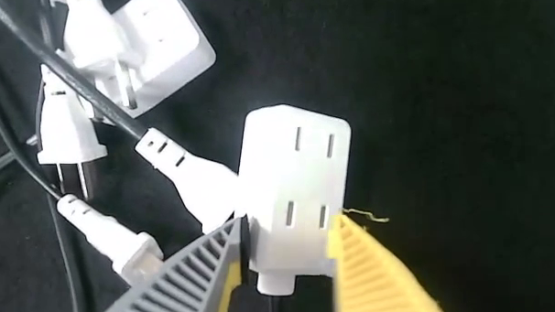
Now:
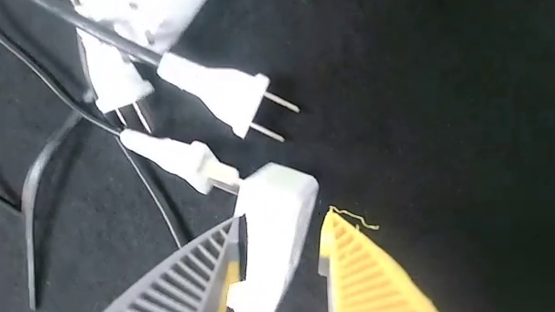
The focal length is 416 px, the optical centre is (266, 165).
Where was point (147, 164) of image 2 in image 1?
[74, 233]
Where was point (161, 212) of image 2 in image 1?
[70, 289]
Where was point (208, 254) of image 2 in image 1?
on the gripper
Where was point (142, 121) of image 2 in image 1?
[82, 184]
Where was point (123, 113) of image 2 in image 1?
[63, 171]
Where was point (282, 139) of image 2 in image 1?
hidden
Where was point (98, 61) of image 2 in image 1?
[54, 111]
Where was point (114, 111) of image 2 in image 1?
[55, 165]
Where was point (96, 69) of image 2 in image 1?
[49, 117]
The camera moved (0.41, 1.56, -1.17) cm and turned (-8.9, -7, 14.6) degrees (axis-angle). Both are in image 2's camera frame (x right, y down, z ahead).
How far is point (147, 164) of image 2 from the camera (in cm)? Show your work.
Match in image 1: (74, 233)
Lens distortion: small
Without the rotation = (74, 233) rotated by (8.9, 7, -14.6) degrees = (149, 204)
Shift in y = 204 - 164 = 40 px
Pixels from centre = 204 - 165 = 39 px
Depth = (focal length · move down - pixels from centre · move ahead) / shift = (416 · 1.56 - 39 · (-1.17)) / 40 = (648.96 - (-45.63)) / 40 = 694.59 / 40 = 17.4 cm
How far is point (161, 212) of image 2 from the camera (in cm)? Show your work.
Match in image 1: (70, 289)
Lens distortion: small
Without the rotation = (70, 289) rotated by (8.9, 7, -14.6) degrees = (161, 253)
Shift in y = 253 - 212 = 41 px
Pixels from centre = 253 - 165 = 88 px
Depth = (focal length · move down - pixels from centre · move ahead) / shift = (416 · 1.56 - 88 · (-1.17)) / 41 = (648.96 - (-102.96)) / 41 = 751.92 / 41 = 18.3 cm
